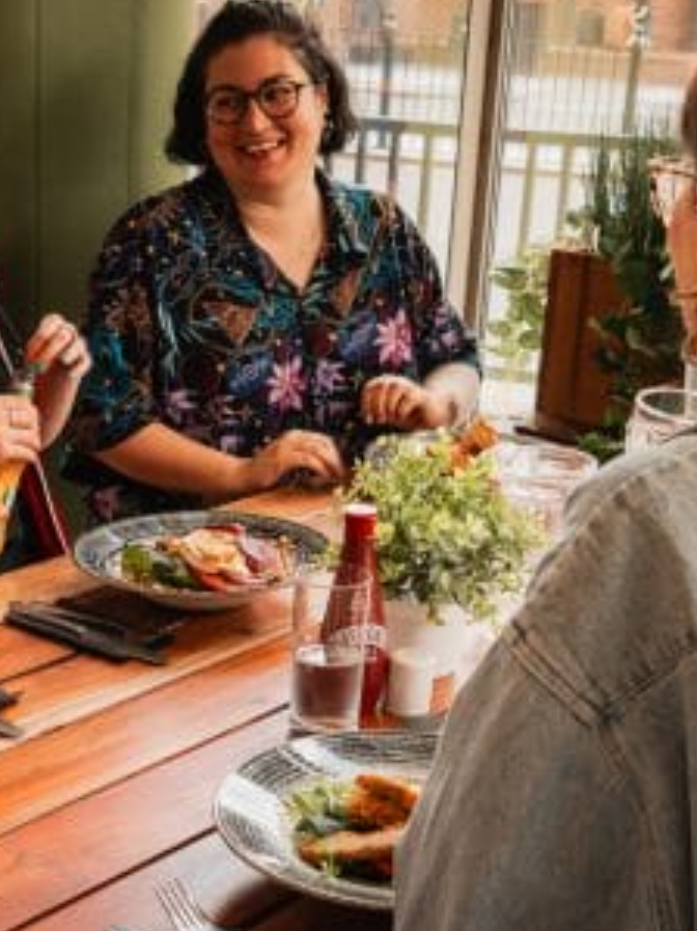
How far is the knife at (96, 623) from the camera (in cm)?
166.4
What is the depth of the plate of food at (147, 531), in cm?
178.1
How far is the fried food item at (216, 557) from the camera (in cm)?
176.6
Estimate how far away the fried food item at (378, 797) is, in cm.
123.8
